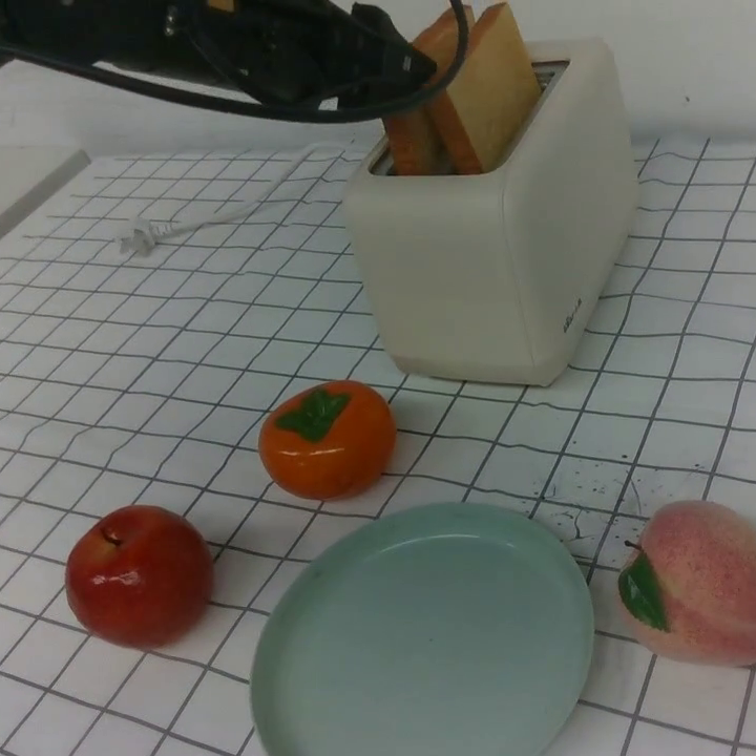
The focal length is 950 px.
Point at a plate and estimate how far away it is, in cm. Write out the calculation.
Position in the image: (429, 633)
Opposite edges: (264, 629), (593, 629)
Size in pixels = 593 - 264 = 329 px
Real size: about 18.4 cm
Distance from the camera = focal length * real size / size in pixels = 950 * 18.4 / 329 = 53.1 cm
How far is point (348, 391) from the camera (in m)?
0.614
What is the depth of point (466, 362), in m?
0.633
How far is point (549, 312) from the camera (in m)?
0.598
